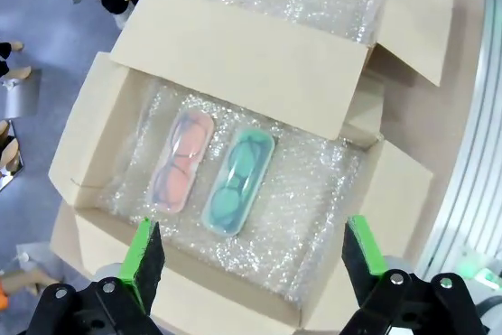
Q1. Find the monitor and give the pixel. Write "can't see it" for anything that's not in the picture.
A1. can't see it

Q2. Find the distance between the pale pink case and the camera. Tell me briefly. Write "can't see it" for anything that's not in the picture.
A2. Maybe 506 mm.

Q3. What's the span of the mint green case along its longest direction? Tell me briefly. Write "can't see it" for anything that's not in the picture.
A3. About 165 mm, I think.

